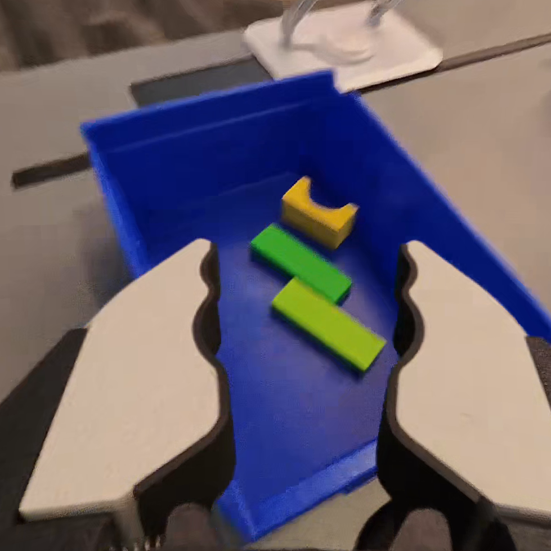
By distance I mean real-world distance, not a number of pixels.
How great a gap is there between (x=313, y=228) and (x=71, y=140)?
267mm

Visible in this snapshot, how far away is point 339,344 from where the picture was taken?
340 millimetres

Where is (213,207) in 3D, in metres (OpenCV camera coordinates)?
(-0.056, -0.063, 0.429)

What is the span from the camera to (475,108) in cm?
52.8

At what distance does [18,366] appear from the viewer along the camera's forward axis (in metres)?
0.346

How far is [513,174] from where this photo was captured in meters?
0.469

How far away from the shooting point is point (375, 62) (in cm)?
56.6

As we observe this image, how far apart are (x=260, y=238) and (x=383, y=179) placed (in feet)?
0.372

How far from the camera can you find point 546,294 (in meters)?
0.388

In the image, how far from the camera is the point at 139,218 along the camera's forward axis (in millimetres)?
412

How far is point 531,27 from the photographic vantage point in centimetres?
63.9

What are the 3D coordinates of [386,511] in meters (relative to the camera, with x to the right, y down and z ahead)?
(0.072, 0.151, 0.286)

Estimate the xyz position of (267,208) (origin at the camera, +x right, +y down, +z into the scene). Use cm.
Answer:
(-0.6, -6.4, 43.0)

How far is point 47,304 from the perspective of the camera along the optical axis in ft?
1.226
